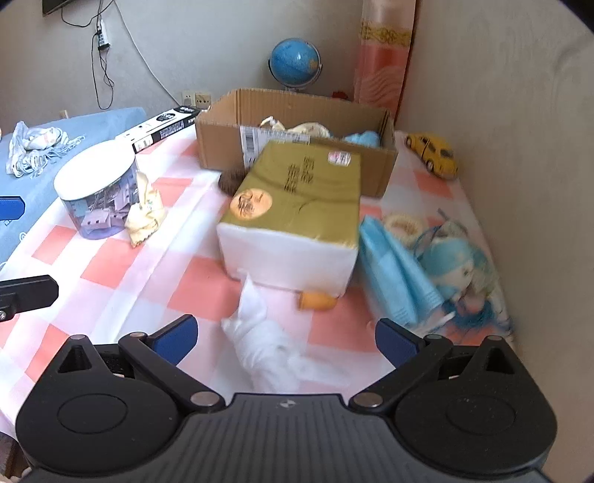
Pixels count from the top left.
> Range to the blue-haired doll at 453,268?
That's 192 millimeters.
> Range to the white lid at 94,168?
That's 223 millimeters.
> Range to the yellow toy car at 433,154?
That's 355 millimeters.
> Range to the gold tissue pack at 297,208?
That's 191 millimeters.
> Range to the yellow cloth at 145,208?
That's 246 millimeters.
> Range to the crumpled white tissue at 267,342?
That's 149 millimeters.
